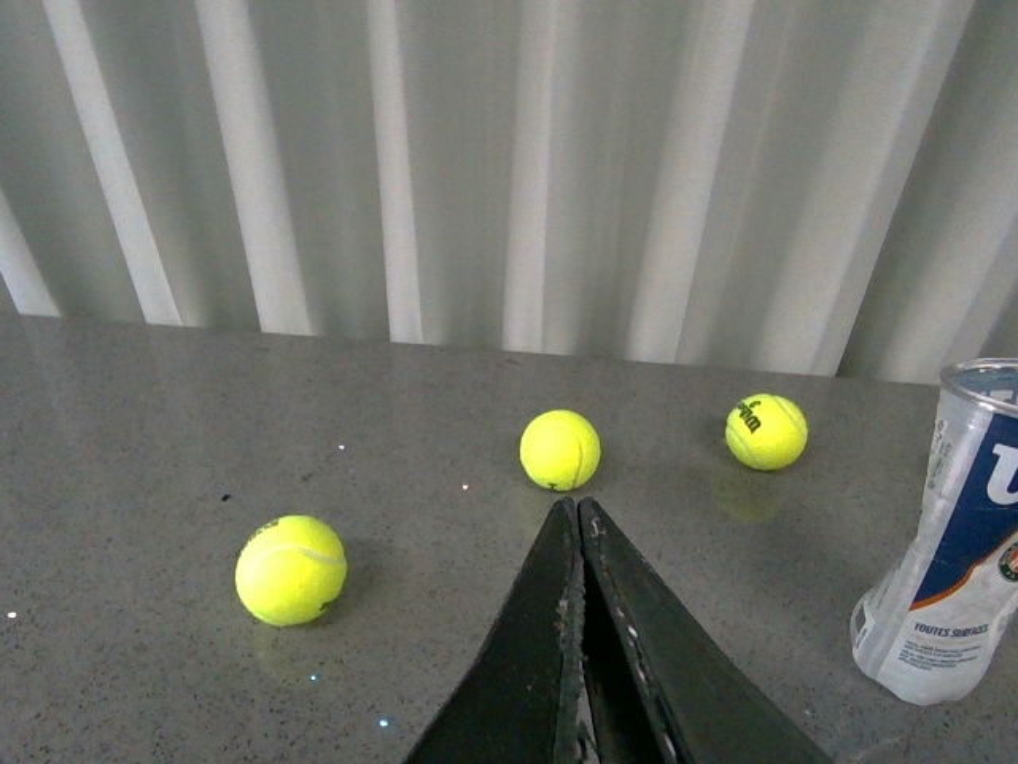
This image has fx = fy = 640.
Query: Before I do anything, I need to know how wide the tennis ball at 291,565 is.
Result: Probably around 0.07 metres.
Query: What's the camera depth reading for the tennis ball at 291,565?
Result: The depth is 0.39 metres.
